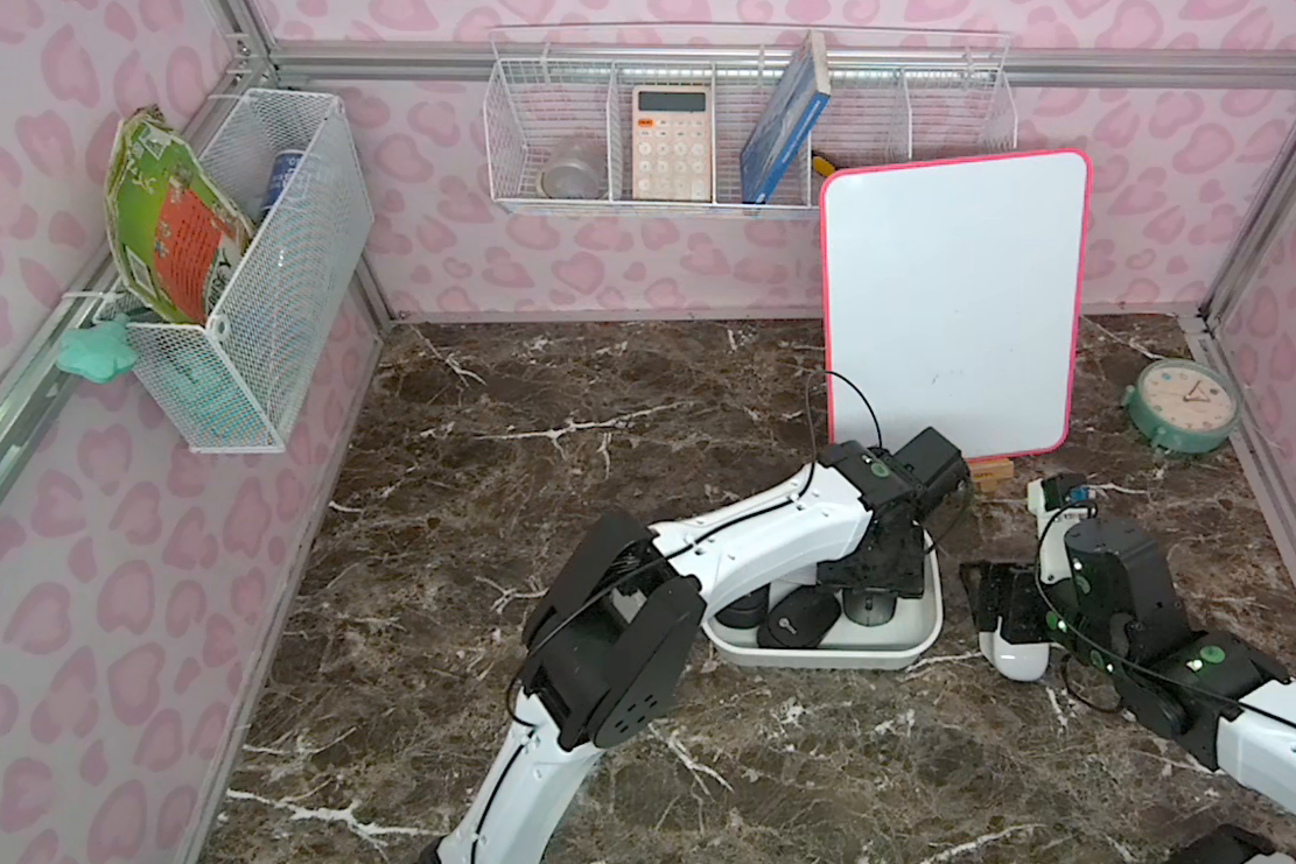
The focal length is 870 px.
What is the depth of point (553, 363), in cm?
118.7
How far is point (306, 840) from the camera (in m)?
0.810
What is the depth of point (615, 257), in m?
1.204
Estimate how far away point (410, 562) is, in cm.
99.5
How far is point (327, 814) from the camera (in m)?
0.823
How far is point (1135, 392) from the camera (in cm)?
109.7
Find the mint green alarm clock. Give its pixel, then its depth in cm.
(1178, 407), 109.0 cm
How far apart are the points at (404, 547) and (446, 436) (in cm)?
16.0
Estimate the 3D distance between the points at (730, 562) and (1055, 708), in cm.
49.1
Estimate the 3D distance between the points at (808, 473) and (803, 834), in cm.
37.8
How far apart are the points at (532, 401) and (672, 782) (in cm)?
51.8
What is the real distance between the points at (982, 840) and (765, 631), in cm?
27.7
